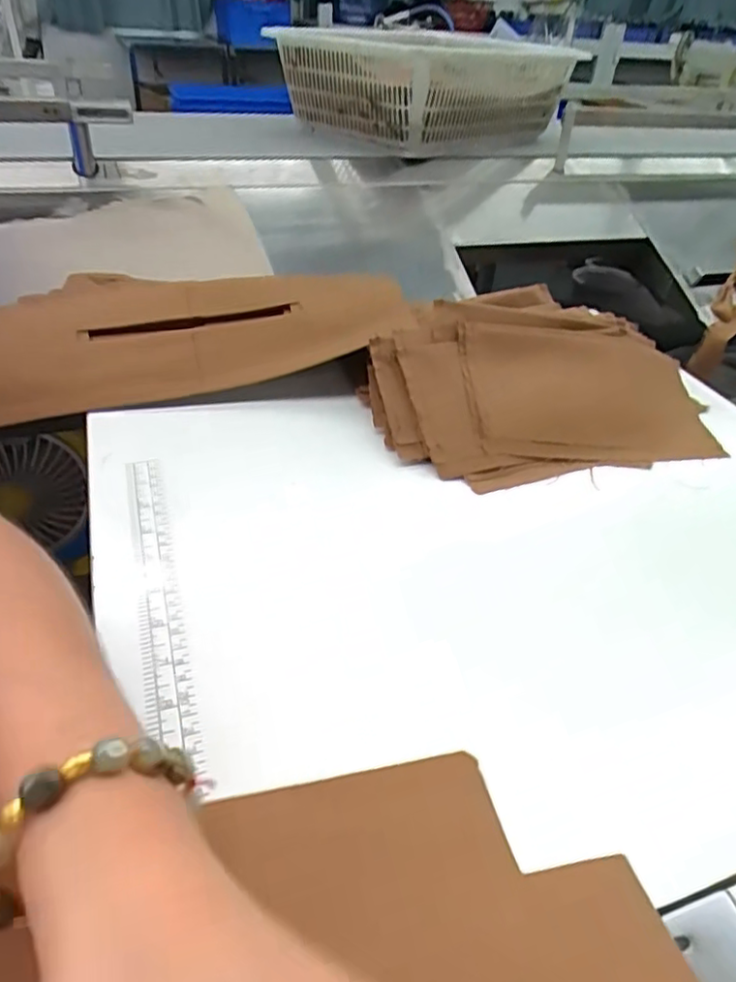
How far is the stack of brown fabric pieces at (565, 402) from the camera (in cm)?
51.3
